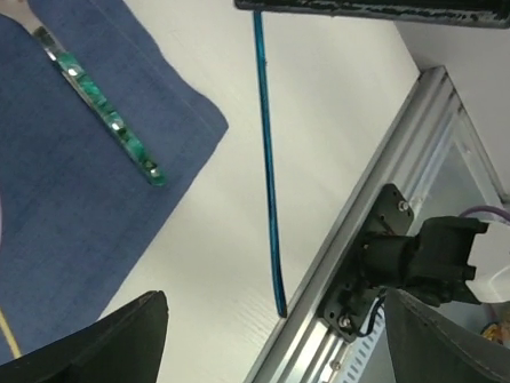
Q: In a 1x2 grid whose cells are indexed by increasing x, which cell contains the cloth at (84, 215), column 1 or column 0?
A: column 0
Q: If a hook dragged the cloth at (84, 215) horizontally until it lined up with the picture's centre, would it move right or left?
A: right
